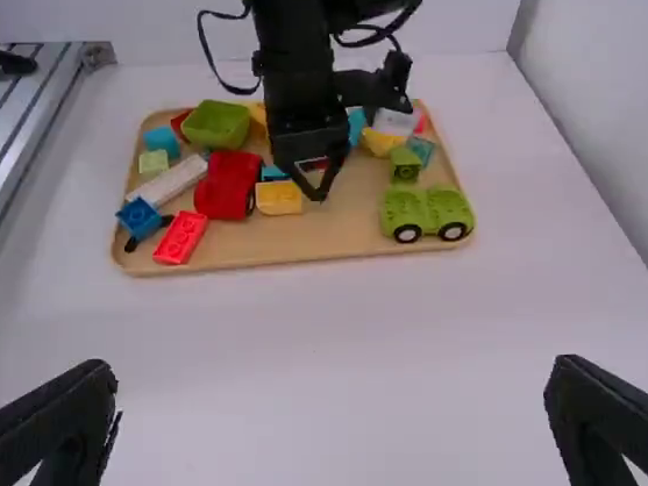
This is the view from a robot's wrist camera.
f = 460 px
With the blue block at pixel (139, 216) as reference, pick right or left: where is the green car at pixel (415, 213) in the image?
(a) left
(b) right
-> (b)
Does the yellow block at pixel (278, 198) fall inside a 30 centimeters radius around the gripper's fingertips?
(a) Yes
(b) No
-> (b)
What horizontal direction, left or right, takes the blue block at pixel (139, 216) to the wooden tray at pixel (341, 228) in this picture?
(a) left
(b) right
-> (b)
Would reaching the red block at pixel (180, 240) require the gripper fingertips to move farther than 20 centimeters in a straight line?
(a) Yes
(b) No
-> (a)
